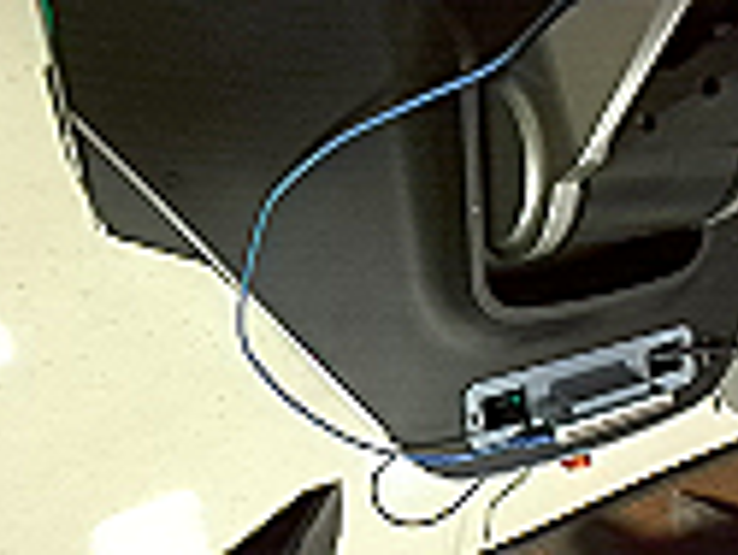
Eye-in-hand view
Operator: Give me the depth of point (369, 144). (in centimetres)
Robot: 34.2 centimetres from the camera.
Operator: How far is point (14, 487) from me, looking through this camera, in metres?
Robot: 0.685 metres or so.
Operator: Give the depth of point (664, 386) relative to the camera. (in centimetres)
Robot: Roughly 44.6 centimetres.
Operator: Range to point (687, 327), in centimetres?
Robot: The camera is 44.8 centimetres from point (687, 327).
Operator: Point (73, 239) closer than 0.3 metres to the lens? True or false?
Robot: false
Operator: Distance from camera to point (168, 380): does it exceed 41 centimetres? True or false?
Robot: true
